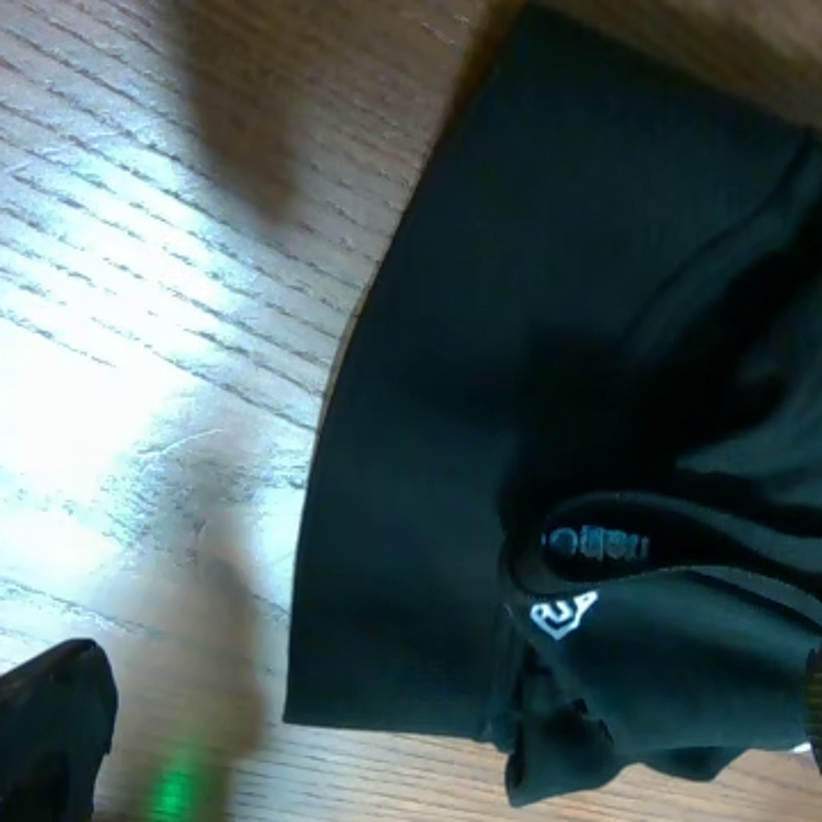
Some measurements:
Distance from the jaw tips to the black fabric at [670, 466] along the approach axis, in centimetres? 7.9 centimetres
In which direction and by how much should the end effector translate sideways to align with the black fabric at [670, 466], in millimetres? 50 millimetres right
